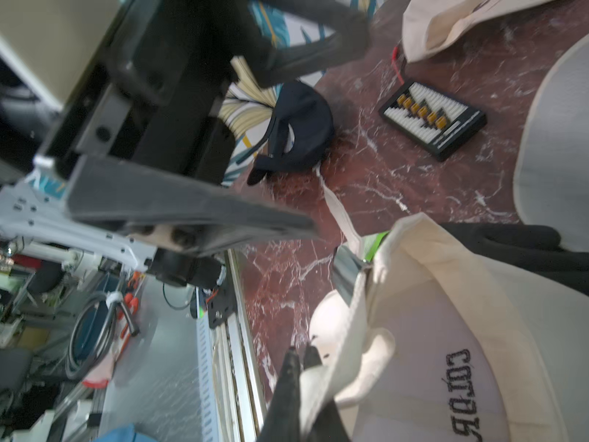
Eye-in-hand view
> Distance of the spot at <134, 119> from the lens? I need it in inches. Reply in plain English.
The camera is 4.3 inches from the spot at <134, 119>.
> distance from camera to the spot at <151, 421>? I need it in inches. Reply in plain English.
19.4 inches or so.
> Is distance camera to the spot at <162, 116> smaller than 1.9 inches? Return a boolean.
false
> Range to the spot at <372, 190>? I need it in inches. Reply in plain English.
That's 14.5 inches.
> How far off is the spot at <364, 86> from whoever took this picture? I need it in inches. Reply in plain English.
I'd estimate 18.8 inches.
> Tell me the distance from the camera to the spot at <102, 346>. I need it in inches. Reply in plain English.
Depth: 27.5 inches.
> How far is the spot at <244, 338> from where the picture was taken? I need it in inches. Reply in plain English.
I'd say 16.6 inches.
